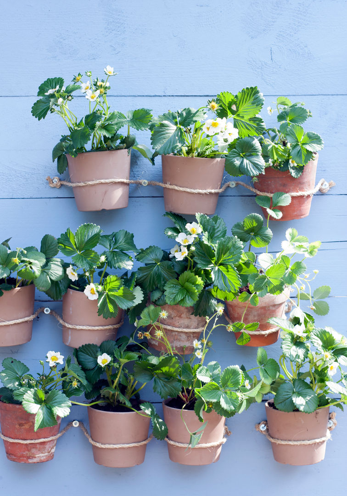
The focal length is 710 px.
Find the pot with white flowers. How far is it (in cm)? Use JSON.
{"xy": [93, 140], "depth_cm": 140.2}
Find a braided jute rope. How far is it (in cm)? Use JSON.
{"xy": [230, 183], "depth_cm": 148.3}
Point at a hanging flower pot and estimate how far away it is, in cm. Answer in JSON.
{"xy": [297, 434], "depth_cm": 139.9}
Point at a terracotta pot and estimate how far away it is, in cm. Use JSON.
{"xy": [289, 187], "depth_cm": 141.9}
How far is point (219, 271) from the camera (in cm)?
131.9
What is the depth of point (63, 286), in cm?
138.2
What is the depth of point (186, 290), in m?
1.327
